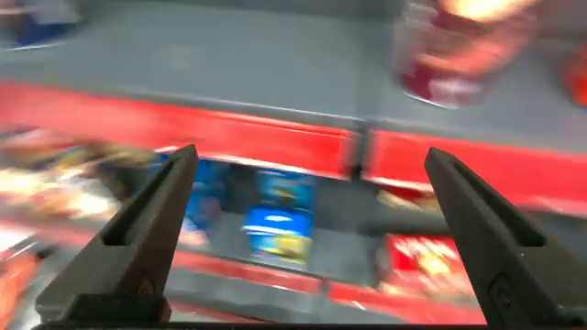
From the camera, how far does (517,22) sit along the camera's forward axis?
0.17 meters

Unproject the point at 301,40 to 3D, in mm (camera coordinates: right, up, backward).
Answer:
(9, 113, -274)

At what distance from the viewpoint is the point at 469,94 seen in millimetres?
216

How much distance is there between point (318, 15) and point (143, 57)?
6.69 inches

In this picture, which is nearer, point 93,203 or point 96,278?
point 96,278

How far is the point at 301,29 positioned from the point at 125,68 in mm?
162

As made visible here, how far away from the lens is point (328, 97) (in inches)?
9.20

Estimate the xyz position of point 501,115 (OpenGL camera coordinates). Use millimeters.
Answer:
(153, 35, -217)

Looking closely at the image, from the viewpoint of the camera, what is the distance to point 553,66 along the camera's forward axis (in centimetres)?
24.4

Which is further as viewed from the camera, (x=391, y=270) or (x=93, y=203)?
(x=93, y=203)

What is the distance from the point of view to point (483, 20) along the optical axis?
17.1 cm

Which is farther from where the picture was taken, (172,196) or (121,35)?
(121,35)

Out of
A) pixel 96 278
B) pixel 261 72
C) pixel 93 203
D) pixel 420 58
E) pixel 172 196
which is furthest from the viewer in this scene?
pixel 93 203

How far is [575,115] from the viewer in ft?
0.71

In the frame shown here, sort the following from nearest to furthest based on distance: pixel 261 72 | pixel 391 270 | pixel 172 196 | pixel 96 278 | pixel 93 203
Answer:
pixel 96 278, pixel 172 196, pixel 261 72, pixel 391 270, pixel 93 203

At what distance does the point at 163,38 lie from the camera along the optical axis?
0.28 metres

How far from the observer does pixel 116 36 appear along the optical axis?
0.29 metres

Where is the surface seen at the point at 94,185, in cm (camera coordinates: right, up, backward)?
(-33.6, -3.7, -50.9)

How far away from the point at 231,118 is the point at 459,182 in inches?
6.73

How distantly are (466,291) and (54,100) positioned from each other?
1.805 feet

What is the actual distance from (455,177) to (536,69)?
8.61 inches

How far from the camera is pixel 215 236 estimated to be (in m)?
0.54
